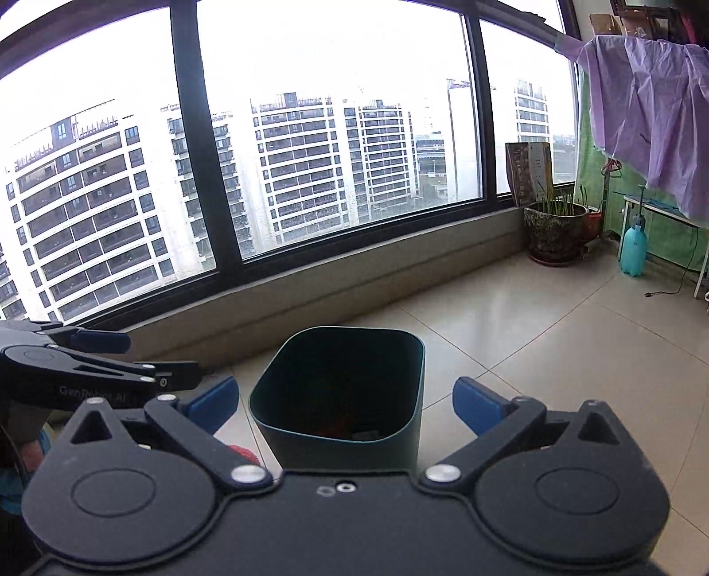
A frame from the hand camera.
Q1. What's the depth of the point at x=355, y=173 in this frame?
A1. 48.8 in.

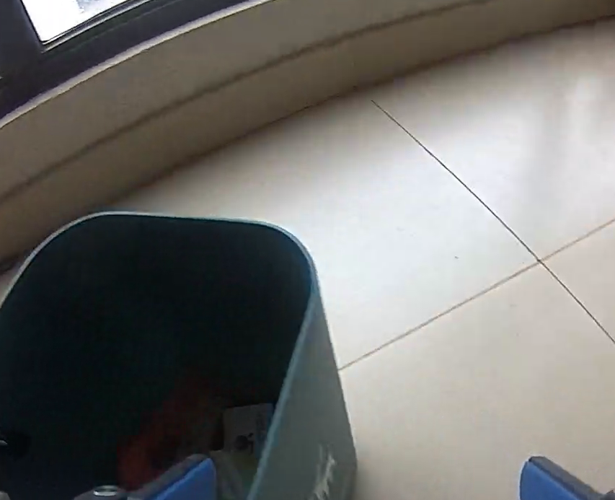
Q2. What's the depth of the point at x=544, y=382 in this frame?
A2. 17.9 in.

